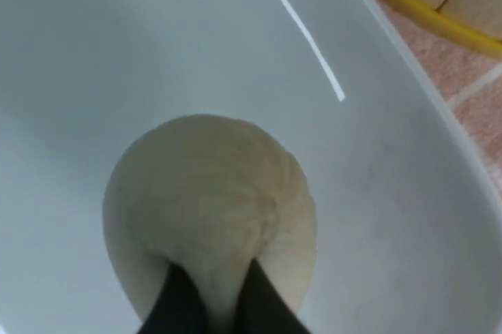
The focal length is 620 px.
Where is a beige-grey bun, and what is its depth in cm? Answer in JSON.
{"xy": [211, 206], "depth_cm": 10.7}
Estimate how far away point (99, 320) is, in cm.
18.9
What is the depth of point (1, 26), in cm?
20.2
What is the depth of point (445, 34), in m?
0.175
